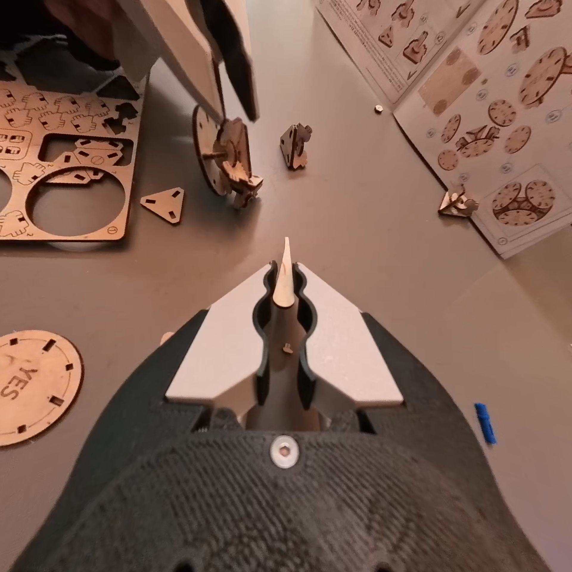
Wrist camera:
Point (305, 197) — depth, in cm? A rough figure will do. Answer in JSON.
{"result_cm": 20}
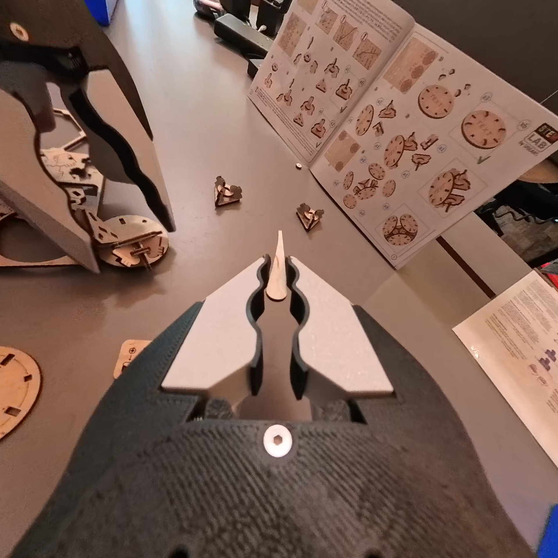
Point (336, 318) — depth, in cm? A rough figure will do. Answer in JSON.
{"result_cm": 9}
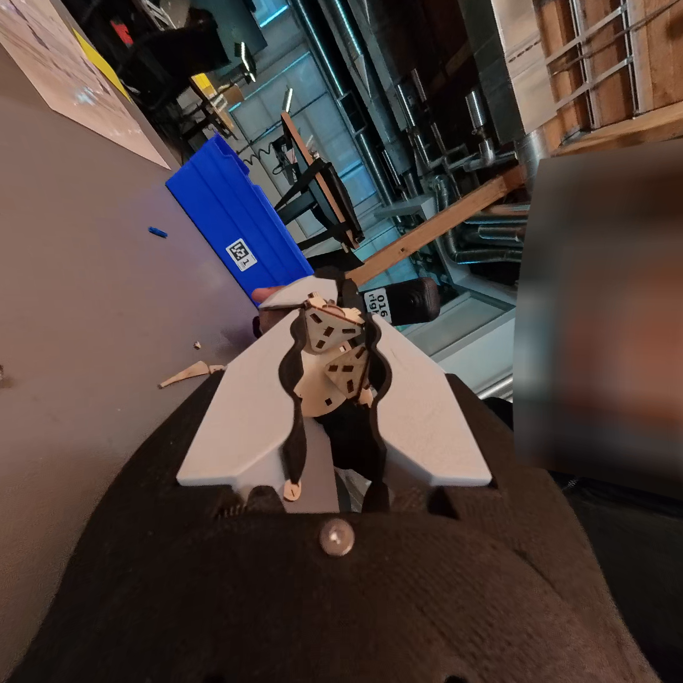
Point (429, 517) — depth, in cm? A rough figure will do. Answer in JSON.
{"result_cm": 5}
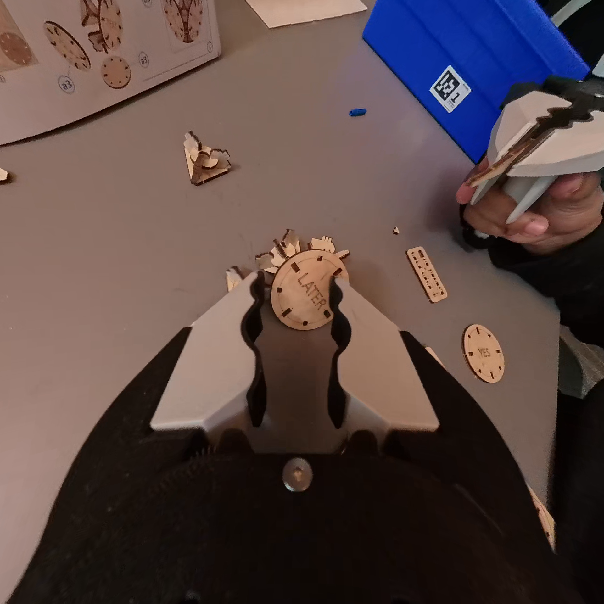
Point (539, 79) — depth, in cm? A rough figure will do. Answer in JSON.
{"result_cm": 26}
